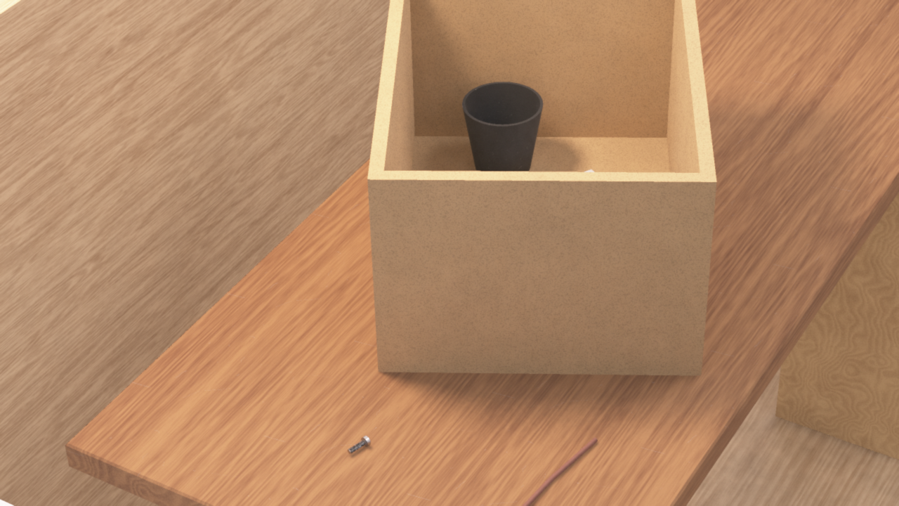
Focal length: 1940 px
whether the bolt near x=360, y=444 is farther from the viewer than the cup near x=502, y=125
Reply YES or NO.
NO
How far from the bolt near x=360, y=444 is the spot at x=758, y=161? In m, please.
about 0.60 meters
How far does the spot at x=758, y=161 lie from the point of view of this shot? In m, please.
about 2.06 meters
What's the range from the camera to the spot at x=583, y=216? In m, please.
about 1.69 meters
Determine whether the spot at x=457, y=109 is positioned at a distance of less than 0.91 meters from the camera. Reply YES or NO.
NO
